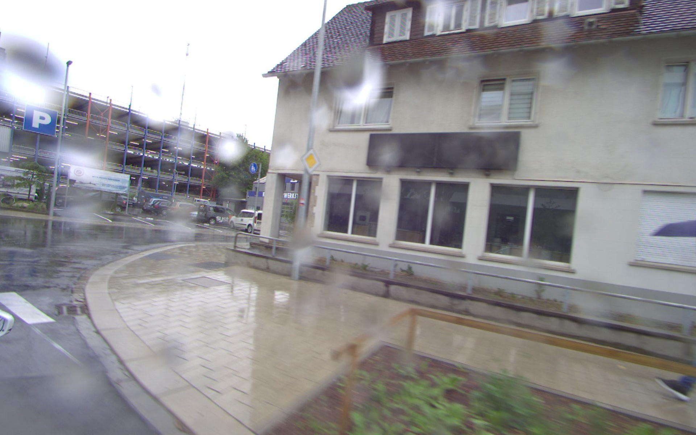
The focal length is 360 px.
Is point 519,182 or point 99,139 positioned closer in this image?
point 519,182

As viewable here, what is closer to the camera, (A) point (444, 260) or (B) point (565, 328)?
(B) point (565, 328)

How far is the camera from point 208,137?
6606cm

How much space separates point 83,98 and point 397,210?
59.2m

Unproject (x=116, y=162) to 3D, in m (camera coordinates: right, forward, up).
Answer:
(-42.82, 65.71, 11.37)

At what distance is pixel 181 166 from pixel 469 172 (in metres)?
64.0

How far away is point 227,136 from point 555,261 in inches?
2726

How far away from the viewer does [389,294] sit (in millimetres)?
6970

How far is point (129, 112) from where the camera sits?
183 feet

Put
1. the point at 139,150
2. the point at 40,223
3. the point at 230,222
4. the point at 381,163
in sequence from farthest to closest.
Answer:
the point at 139,150 → the point at 230,222 → the point at 40,223 → the point at 381,163

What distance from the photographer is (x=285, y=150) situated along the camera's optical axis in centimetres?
1345

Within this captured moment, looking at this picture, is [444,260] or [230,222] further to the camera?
[230,222]

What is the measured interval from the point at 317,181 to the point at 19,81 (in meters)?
55.6

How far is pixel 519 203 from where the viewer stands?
986 centimetres

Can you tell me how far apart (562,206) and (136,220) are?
26379mm

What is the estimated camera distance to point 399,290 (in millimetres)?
6897

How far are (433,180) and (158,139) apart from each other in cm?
6108

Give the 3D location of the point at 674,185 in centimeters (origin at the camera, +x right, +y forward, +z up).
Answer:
(746, 822, 92)

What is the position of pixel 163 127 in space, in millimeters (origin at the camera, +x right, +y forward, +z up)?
(-31164, 59901, 16069)

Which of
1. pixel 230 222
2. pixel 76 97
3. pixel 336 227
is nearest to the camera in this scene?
pixel 336 227

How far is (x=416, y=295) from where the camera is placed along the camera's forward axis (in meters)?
6.74

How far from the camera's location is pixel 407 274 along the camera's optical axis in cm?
1092

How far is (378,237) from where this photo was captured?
11.5m
